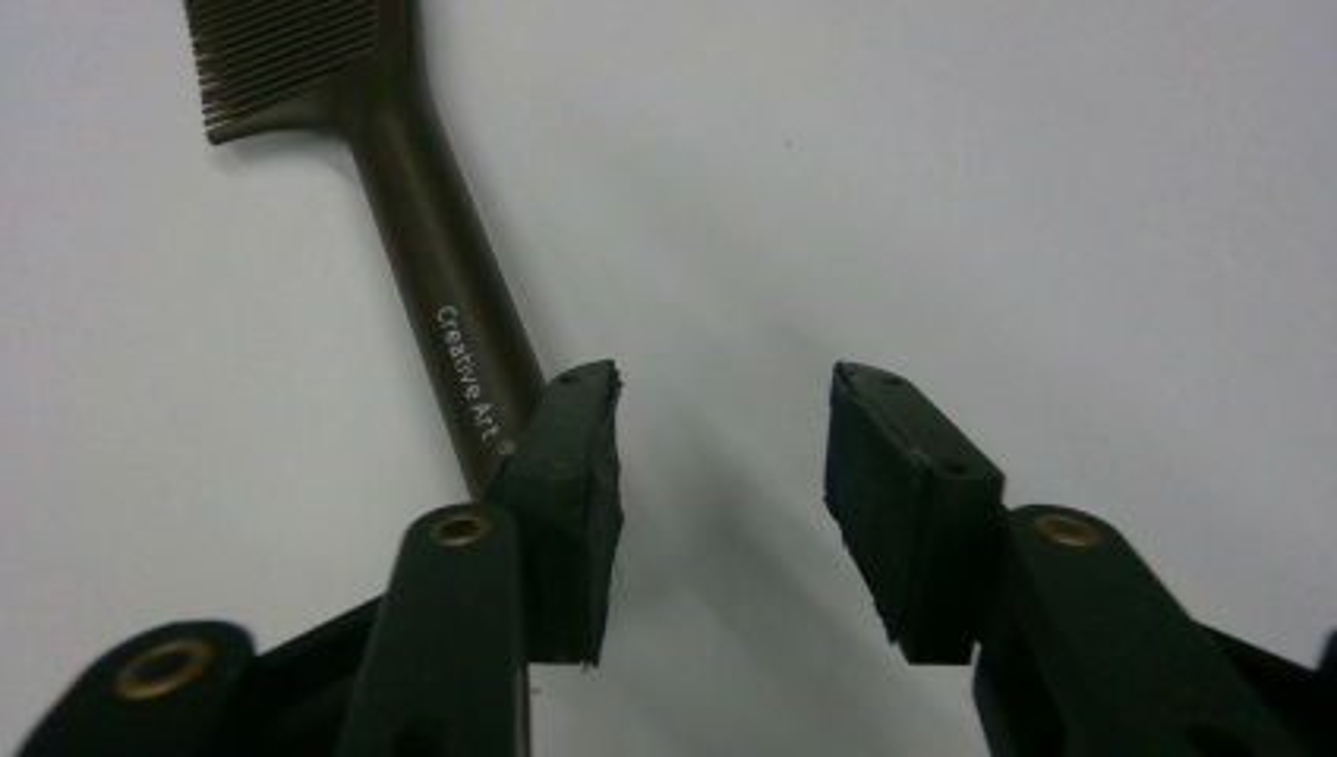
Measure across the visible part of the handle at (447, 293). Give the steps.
True size: about 1.7 cm
Edges: (408, 307), (500, 275)
Size in pixels = sqrt((500 - 408)^2 + (307 - 275)^2) = 97 px
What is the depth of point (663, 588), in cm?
12.7
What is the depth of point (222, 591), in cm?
12.0
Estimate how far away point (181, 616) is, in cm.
11.8
